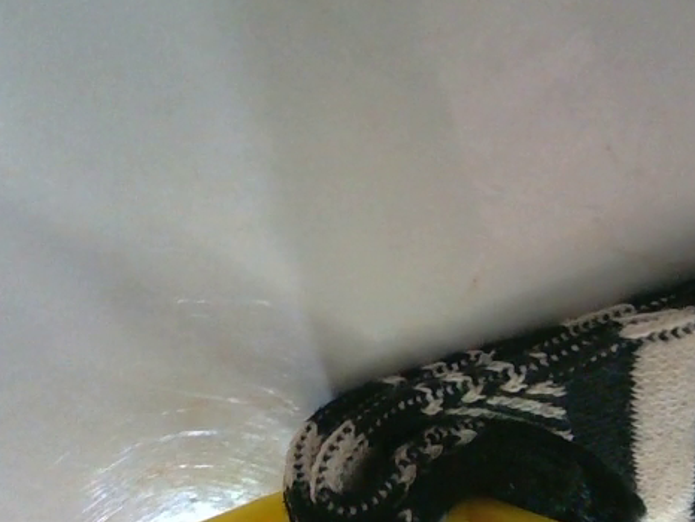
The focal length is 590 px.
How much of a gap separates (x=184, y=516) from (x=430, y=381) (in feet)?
0.166

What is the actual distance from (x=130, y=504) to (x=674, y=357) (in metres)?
0.085

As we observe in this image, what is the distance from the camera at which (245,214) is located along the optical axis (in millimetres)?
63

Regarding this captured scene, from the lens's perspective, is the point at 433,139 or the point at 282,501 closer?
the point at 433,139

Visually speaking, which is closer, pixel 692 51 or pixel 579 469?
pixel 692 51

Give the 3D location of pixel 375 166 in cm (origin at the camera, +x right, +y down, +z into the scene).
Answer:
(0.3, -1.0, 6.2)

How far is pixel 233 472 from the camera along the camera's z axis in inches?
3.55

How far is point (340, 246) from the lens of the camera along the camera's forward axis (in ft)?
0.221

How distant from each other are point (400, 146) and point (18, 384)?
2.14 inches

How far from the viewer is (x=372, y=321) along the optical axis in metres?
0.075

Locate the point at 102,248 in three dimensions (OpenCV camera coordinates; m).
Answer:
(-0.026, -0.001, 0.062)

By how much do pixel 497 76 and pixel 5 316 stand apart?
5.9 cm

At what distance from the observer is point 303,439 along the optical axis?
7.9 centimetres

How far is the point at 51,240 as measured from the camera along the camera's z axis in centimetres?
6.1

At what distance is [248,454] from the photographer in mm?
88

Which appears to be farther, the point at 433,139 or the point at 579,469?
the point at 579,469

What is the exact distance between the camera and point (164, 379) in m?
0.076

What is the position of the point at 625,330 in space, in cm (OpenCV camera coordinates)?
(3.7, 0.9, 7.6)

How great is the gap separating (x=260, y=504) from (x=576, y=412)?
0.046 metres

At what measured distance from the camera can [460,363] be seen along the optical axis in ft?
0.258

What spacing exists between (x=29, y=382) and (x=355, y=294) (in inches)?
1.64
